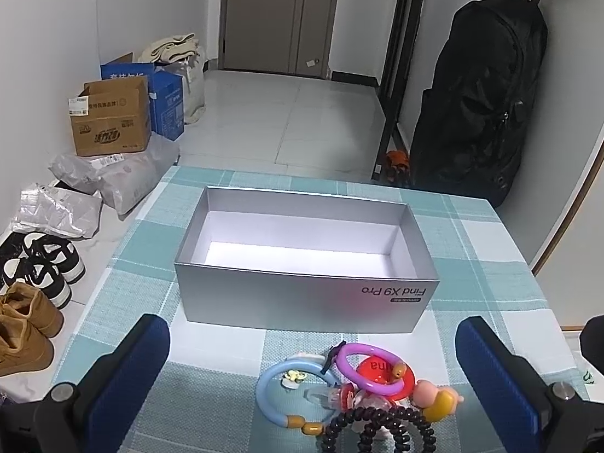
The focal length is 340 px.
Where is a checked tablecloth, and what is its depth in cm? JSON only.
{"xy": [213, 433], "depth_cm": 17.5}
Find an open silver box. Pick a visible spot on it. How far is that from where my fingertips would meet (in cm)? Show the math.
Where the fingertips would meet: at (310, 314), depth ≈ 13.1 cm
Open silver box: at (306, 291), depth ≈ 21.8 cm
Ahead = object depth − fingertip depth = 21.8 − 13.1 = 8.7 cm
Right of the fingertips ≈ -0.3 cm
Down from the fingertips ≈ 0.8 cm
Distance = √(ahead² + right² + down²) = √(8.7² + (-0.3)² + 0.8²) = 8.7 cm
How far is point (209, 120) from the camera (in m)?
1.554
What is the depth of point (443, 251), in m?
0.343
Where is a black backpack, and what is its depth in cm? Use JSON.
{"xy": [476, 99], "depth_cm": 47.8}
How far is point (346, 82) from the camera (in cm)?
236.3
